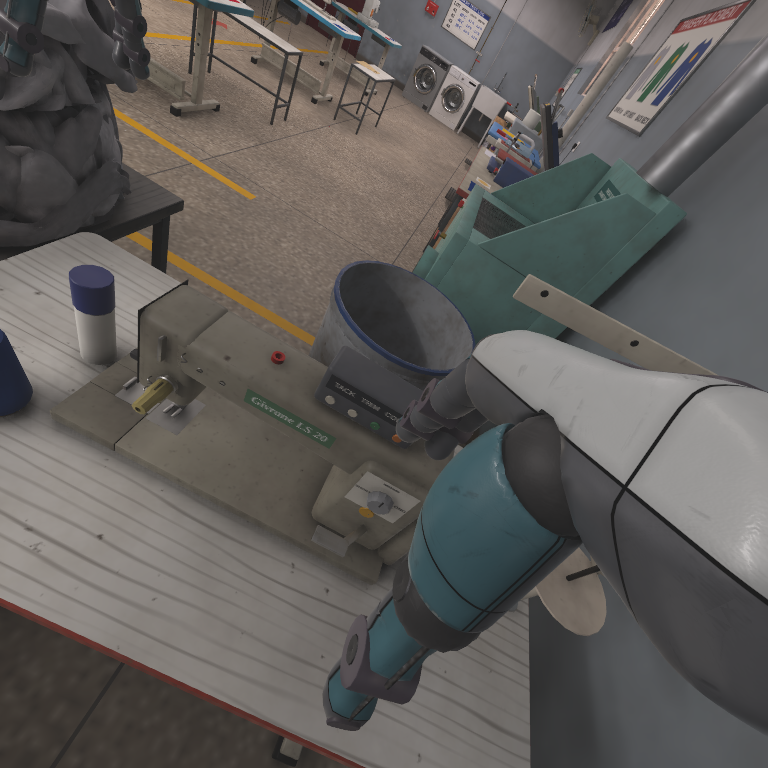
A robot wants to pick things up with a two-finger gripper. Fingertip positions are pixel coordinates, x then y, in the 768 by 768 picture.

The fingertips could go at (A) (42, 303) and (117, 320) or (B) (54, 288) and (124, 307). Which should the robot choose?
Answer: B

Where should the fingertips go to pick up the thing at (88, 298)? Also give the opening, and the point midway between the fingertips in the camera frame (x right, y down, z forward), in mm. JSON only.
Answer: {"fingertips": [[60, 292], [123, 295]], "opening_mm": 69, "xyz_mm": [-407, -126, 528]}

